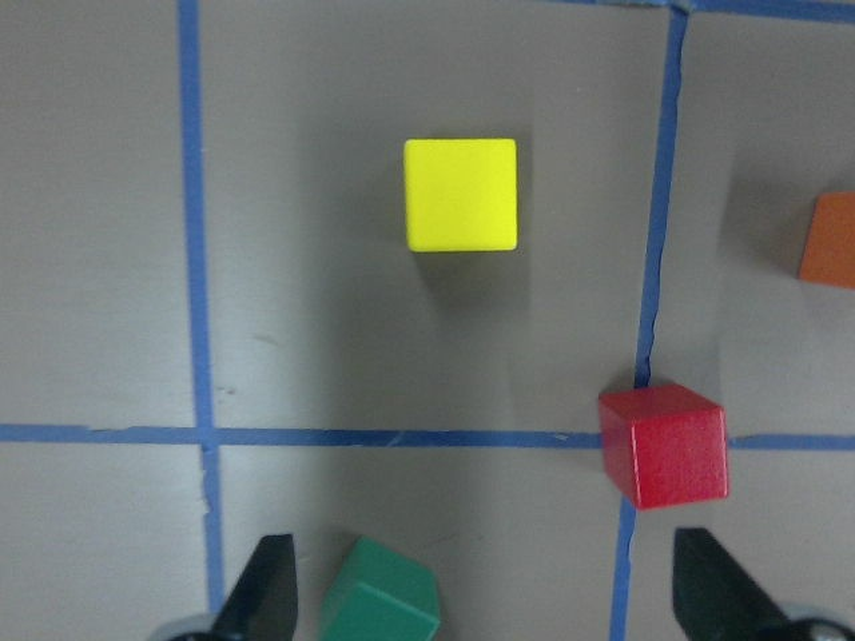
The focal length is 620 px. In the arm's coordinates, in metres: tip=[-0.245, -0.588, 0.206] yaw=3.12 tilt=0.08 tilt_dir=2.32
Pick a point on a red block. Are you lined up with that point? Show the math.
Red block: pixel (663, 433)
Spot straight below the gripper: (433, 364)
Error right in the picture: about 0.121 m
Error up in the picture: about -0.029 m
Picture right, in the arm's axes = (cos(yaw), sin(yaw)) = (cos(3.12), sin(3.12)) = (-1.000, 0.022)
Picture up, in the arm's axes = (-sin(yaw), cos(yaw)) = (-0.022, -1.000)
Move = error right * picture right + error up * picture up = 0.121 * (-1.000, 0.022) + (-0.029) * (-0.022, -1.000) = (-0.120, 0.032) m
Goal = tip + move = (-0.245, -0.588) + (-0.120, 0.032) = (-0.365, -0.556) m
Length of the move = sqrt((-0.120)^2 + 0.032^2) = 0.124 m
Lined up (within 0.02 m)? 0.124 >= 0.02, so no
